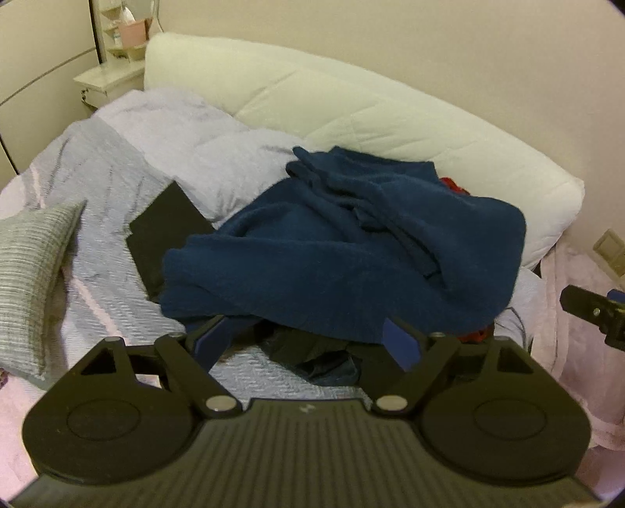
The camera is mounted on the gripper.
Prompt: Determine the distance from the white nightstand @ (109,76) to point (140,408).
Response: ~151.6 cm

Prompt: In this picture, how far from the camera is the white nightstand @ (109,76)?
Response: ~94.5 cm

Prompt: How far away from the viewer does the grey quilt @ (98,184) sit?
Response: ~56.5 cm

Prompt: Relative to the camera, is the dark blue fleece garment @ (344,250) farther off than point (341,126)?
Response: no

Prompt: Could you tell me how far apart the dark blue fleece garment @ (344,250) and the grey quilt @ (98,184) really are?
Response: ~62.0 cm

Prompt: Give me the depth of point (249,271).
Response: ~34.7 cm

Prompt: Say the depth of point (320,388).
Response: ~39.3 cm

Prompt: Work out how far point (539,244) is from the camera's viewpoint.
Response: ~48.7 cm

